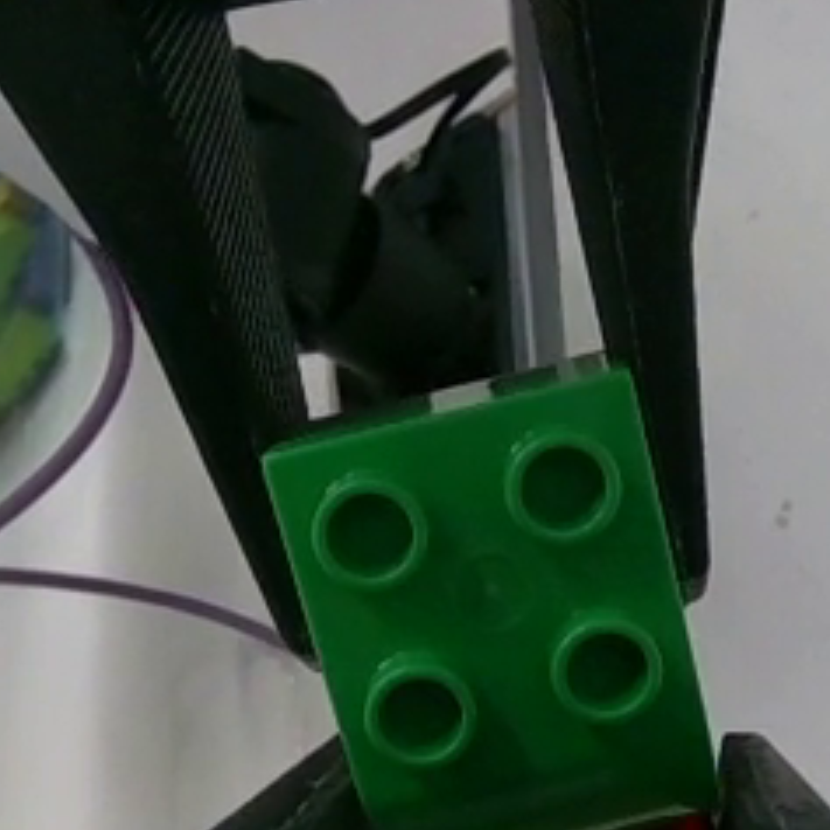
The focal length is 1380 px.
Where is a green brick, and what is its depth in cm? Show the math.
Position in the image: (495, 639)
Edges: (325, 666), (679, 580)
Size in the image = √((679 − 325)² + (666 − 580)²) = 364 px
Physical size ≈ 3.2 cm
Depth = focal length × physical size / size in the image = 1380 × 3.2 / 364 = 12.1 cm
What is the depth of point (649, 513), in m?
0.120
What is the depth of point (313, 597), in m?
0.120
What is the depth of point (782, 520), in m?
0.442
